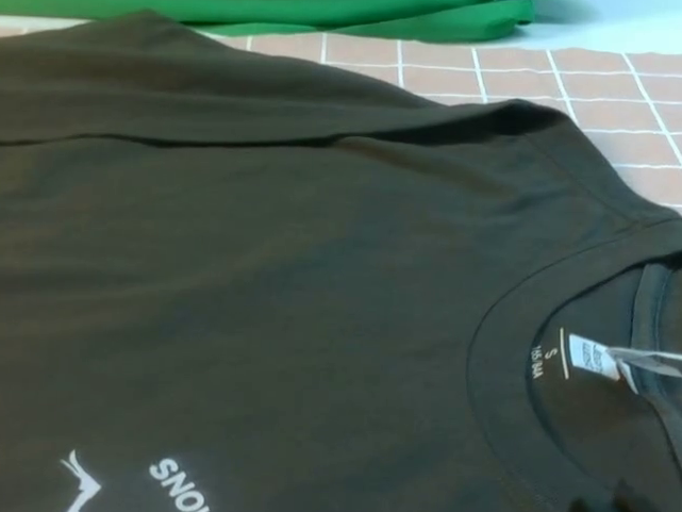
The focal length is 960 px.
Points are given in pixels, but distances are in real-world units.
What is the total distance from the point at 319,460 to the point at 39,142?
260mm

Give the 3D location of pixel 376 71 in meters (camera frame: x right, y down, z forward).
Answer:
(0.021, -0.112, 0.598)

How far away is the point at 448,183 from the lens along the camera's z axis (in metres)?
0.47

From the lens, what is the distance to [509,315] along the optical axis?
15.11 inches

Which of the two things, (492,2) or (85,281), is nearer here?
(85,281)

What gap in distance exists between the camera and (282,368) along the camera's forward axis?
1.166 feet

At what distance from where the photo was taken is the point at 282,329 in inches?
14.78

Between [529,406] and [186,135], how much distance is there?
0.25m

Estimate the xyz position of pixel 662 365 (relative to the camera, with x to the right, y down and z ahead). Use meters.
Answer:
(0.119, 0.041, 0.356)

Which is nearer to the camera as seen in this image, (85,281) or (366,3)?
(85,281)

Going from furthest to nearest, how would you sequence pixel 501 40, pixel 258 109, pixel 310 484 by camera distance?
pixel 501 40
pixel 258 109
pixel 310 484

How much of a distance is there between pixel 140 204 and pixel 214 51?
155 mm

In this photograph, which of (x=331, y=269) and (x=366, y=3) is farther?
(x=366, y=3)

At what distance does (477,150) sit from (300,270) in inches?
5.68

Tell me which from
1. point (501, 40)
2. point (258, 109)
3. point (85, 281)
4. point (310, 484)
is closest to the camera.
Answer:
point (310, 484)

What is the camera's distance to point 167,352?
0.36 m

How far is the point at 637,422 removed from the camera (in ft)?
1.09

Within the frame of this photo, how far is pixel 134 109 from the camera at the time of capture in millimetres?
519

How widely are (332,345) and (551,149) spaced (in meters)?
0.20

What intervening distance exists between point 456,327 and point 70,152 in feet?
0.73

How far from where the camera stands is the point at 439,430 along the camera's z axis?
32.9 centimetres

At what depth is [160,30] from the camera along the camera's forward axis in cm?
58.8

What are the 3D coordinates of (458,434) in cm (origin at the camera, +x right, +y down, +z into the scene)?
(4.0, 6.1, 32.7)
